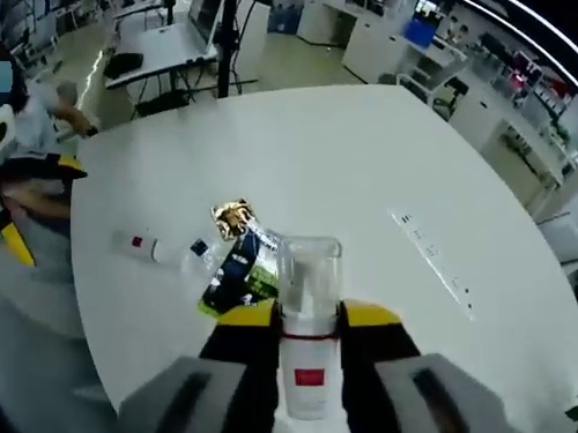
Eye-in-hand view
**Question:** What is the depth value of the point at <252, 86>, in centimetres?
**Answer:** Looks like 196.8 centimetres.

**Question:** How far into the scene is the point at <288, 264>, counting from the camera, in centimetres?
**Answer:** Roughly 10.7 centimetres from the viewpoint.

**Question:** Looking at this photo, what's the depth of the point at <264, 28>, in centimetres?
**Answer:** Roughly 159.9 centimetres.

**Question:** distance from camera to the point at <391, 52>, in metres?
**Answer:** 1.894 metres.

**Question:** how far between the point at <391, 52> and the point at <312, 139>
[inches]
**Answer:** I'd say 88.2 inches.

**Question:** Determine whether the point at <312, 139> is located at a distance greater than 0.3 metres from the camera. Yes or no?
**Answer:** Yes.

